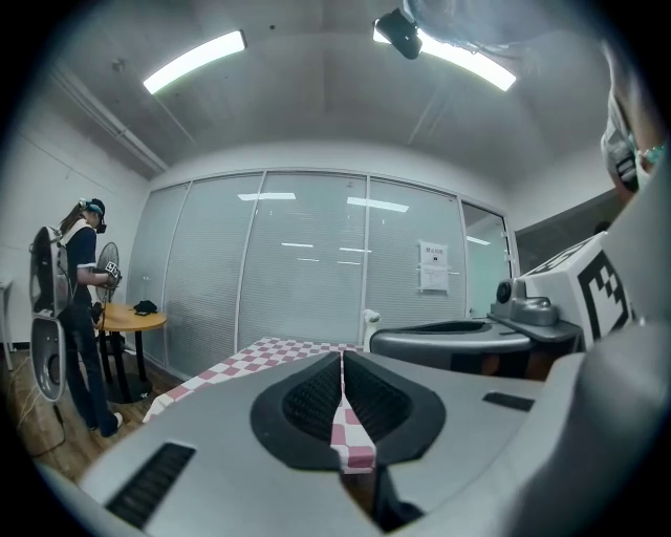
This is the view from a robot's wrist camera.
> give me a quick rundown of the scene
Fisheye view of a white room with a grey gripper with black jaws in the foreground, over a pink and white checked surface. Someone in a headset and backpack-like gear stands on the left near a small wooden table and a fan. Glass partition panels with blinds run across the back, with a paper notice on one of them.
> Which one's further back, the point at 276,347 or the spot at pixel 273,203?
The spot at pixel 273,203.
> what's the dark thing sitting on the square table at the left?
The table is round, not square, and the dark thing on it looks like a bunched-up black item.
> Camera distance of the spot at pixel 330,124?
Around 160 cm.
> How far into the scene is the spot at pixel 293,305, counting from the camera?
Around 128 cm.
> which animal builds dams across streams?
Beaver
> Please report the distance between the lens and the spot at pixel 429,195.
Around 149 cm.
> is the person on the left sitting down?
No, they're standing.
